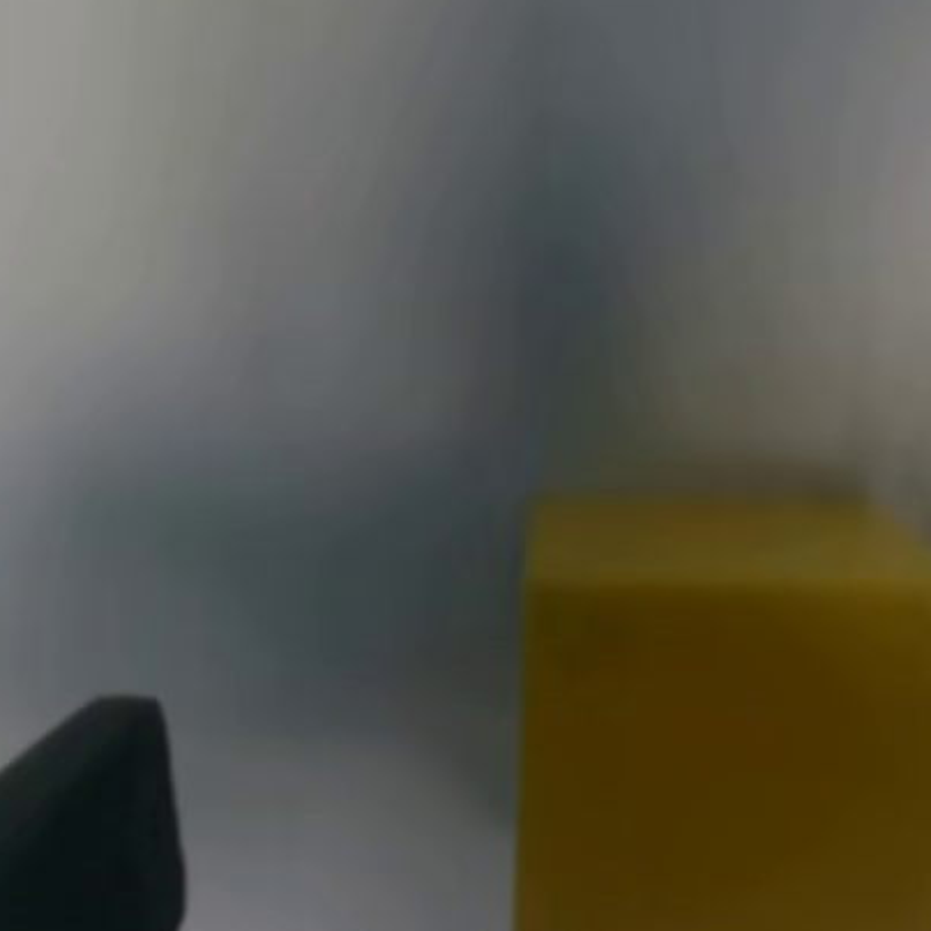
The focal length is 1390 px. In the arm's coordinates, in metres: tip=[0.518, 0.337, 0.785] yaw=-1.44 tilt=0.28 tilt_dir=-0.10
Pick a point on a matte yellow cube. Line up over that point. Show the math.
Matte yellow cube: at (750, 669)
Going straight down, the gripper lands at: (650, 743)
Offset right in the image ~ 0.009 m
Offset up in the image ~ 0.007 m
Image right, in the arm's axes = (cos(yaw), sin(yaw)) = (cos(-1.44), sin(-1.44)) = (0.130, -0.991)
Image up, in the arm's axes = (-sin(yaw), cos(yaw)) = (0.991, 0.130)
Move = offset right * image right + offset up * image up = 0.009 * (0.130, -0.991) + 0.007 * (0.991, 0.130) = (0.008, -0.008) m
New position = tip + move = (0.518, 0.337) + (0.008, -0.008) = (0.526, 0.329) m
Length of the move = sqrt(0.008**2 + (-0.008)**2) = 0.011 m
Lined up before moving (within 0.02 m)? 0.011 < 0.02, so yes
